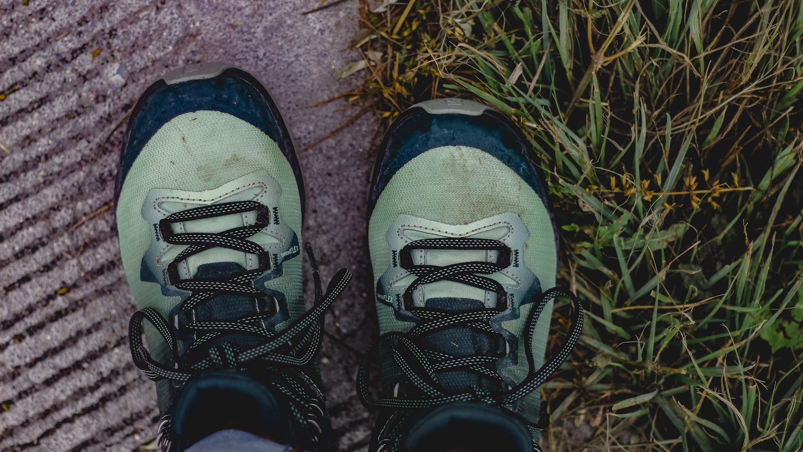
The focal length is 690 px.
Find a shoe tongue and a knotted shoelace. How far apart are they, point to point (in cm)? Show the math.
Shoe tongue: pixel (225, 408), depth ≈ 31.7 cm
Knotted shoelace: pixel (227, 353), depth ≈ 33.4 cm
Offset across the image ≈ 2.2 cm
Depth offset = 33.4 − 31.7 = 1.7 cm
Total distance = √(offset across the image² + depth offset²) = √(2.2² + 1.7²) = 2.8 cm
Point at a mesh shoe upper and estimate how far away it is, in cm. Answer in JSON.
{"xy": [460, 252], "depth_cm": 38.1}
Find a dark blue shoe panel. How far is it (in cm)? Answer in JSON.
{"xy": [207, 98], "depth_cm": 38.7}
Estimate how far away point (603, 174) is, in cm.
38.4
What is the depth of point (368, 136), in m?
0.416
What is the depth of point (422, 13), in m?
0.400
